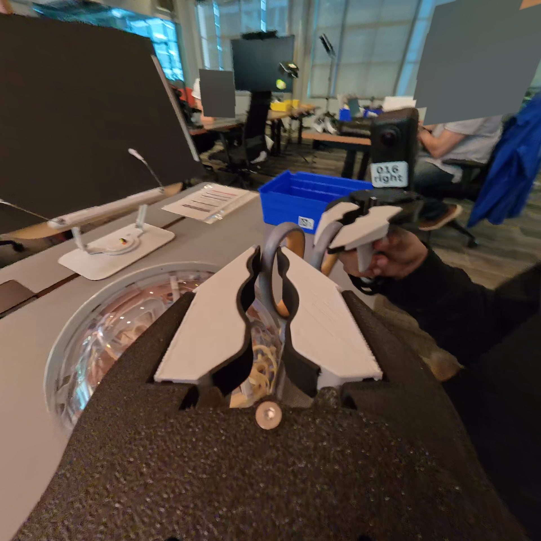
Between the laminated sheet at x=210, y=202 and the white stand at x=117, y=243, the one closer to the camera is the white stand.
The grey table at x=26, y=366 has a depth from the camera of 33.3 centimetres.
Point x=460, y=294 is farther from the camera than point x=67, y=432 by 16.5 centimetres.
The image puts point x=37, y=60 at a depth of 36.7 centimetres.
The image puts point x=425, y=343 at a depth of 118.2 centimetres.
